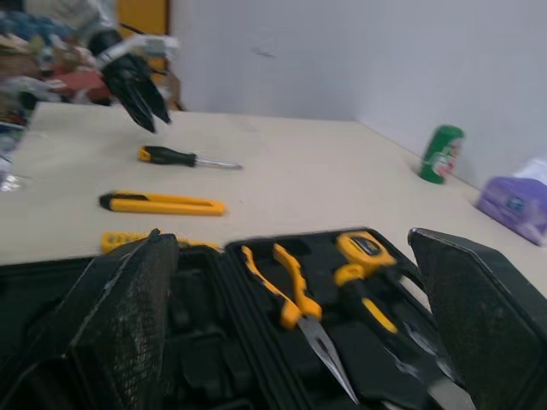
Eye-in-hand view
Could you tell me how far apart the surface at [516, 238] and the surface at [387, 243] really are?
27.8 cm
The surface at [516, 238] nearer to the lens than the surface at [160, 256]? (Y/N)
N
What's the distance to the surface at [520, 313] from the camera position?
5.8 cm
